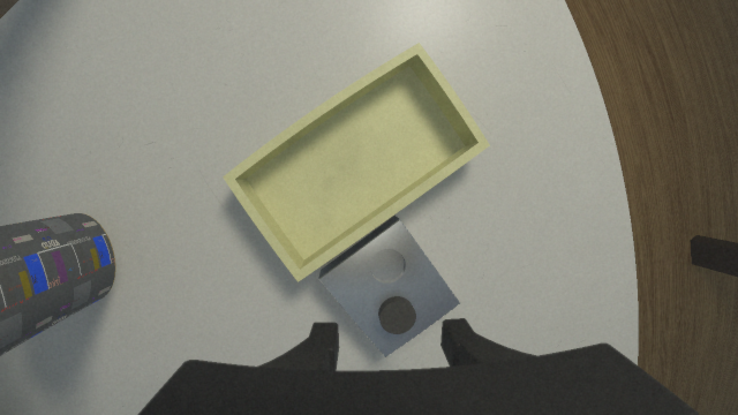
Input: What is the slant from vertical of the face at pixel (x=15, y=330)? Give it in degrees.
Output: 0
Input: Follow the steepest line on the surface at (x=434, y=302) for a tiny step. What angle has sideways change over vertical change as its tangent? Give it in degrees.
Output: 90
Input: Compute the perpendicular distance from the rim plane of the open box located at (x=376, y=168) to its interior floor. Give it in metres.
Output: 0.022
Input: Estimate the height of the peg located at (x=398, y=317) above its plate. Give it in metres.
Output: 0.008
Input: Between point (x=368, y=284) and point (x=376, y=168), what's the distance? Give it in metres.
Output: 0.067
